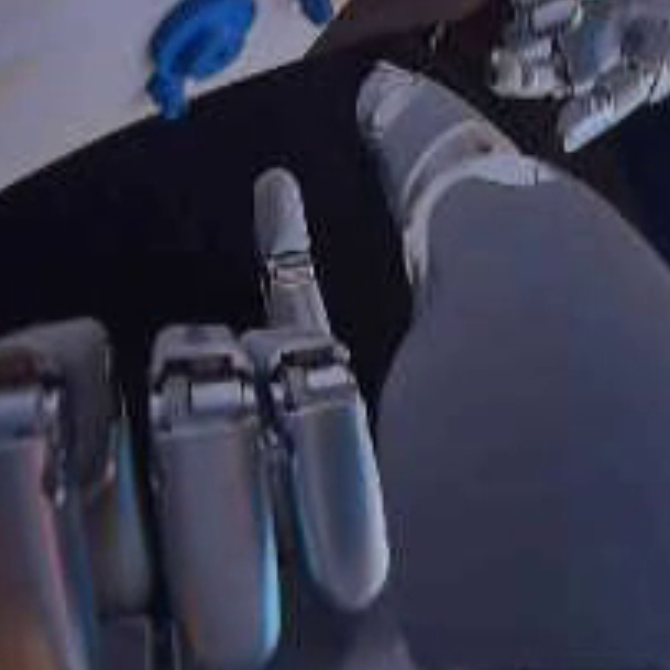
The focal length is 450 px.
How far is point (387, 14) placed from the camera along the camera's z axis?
0.398m

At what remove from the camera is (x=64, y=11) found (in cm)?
13.3

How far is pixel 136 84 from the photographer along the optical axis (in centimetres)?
22.4

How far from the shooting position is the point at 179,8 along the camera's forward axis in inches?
7.24

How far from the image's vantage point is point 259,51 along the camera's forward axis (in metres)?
0.296

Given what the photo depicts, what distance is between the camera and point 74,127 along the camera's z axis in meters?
0.213
